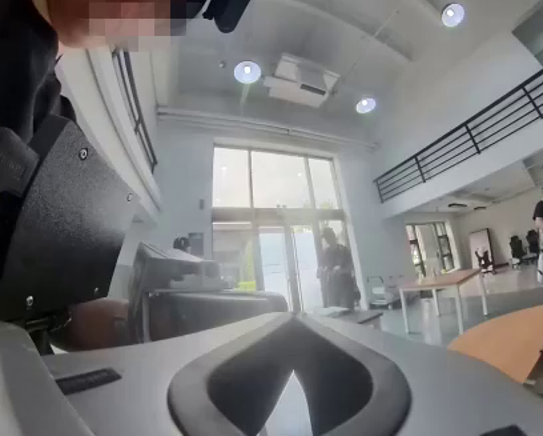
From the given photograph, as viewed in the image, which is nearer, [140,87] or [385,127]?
[140,87]

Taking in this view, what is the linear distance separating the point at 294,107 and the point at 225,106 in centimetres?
236.7

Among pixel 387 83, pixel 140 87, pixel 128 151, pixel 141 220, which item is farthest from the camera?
pixel 387 83

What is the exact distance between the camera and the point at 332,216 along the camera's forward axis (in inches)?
257.80

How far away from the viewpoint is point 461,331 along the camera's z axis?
6.569 feet

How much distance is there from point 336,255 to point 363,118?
553.5cm

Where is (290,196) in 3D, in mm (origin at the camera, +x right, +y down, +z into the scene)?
(603, -675, 6284)

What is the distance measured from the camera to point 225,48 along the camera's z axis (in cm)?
427.3

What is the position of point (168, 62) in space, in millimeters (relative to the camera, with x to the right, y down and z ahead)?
(-2636, -3723, 3921)

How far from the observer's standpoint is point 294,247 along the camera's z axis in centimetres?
587.6

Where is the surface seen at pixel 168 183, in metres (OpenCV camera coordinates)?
(-2.667, -0.863, 4.925)

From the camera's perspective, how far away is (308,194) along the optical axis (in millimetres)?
6523

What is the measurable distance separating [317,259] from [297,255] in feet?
2.222

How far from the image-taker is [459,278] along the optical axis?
2374 millimetres

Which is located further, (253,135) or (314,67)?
(253,135)

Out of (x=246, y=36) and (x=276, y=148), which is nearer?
(x=246, y=36)

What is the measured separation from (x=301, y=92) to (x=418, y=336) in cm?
660.8

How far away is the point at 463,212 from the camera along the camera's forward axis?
724.6 cm

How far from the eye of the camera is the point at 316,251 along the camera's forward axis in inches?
237.93

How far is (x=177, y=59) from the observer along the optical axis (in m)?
4.317

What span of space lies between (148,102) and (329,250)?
6.400 metres

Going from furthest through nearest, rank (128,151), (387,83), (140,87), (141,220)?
(387,83)
(141,220)
(140,87)
(128,151)

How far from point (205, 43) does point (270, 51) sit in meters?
1.780
